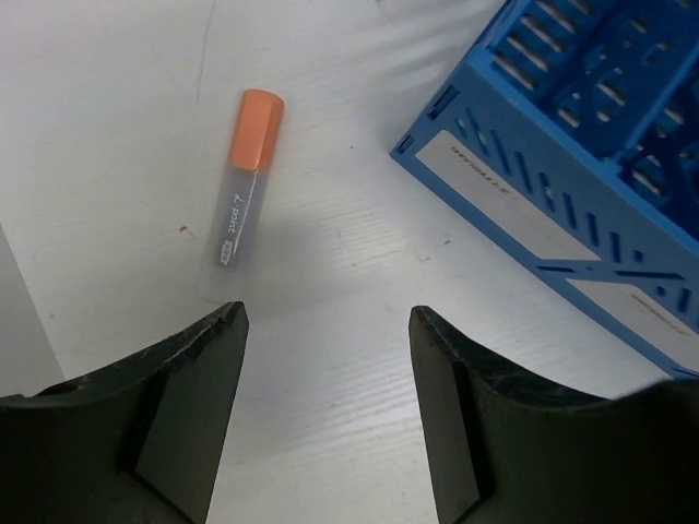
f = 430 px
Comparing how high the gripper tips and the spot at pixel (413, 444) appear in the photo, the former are higher.
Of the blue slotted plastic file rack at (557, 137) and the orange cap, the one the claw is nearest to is the blue slotted plastic file rack.
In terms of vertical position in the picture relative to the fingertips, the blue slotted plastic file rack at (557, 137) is further up.
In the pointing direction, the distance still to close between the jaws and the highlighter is 11 cm.
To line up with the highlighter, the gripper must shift left.
